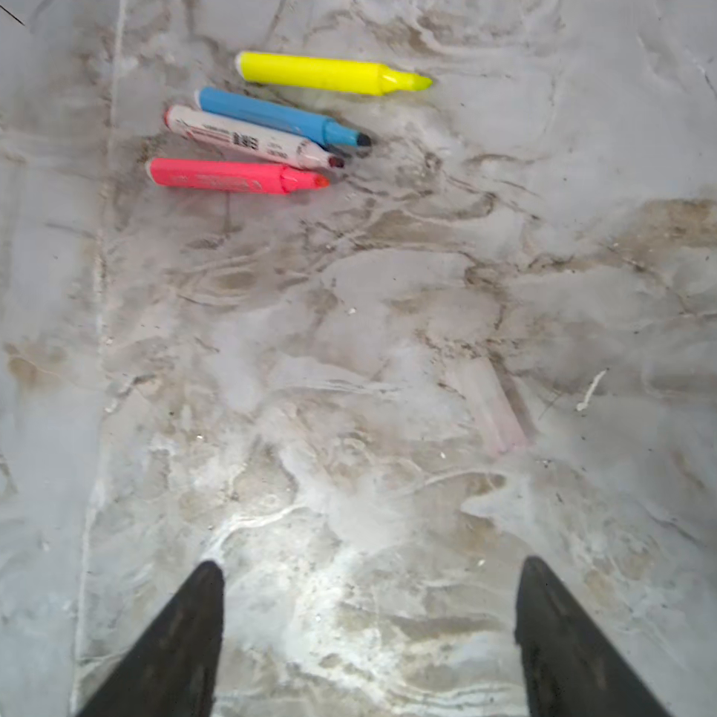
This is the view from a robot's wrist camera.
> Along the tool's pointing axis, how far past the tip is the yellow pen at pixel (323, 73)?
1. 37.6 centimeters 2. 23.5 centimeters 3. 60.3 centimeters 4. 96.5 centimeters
2.
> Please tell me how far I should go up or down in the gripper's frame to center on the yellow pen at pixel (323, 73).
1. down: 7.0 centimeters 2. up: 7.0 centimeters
2.
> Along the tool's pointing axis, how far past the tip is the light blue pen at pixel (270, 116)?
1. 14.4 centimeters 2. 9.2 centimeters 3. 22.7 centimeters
3.
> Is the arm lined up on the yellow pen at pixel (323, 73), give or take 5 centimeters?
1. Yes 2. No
2.
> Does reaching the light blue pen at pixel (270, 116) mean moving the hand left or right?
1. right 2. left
2.
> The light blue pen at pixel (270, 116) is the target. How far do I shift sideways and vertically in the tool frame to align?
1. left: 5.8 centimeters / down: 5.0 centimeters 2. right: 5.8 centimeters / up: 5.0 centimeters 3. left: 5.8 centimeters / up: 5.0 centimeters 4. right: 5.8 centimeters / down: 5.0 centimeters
3.
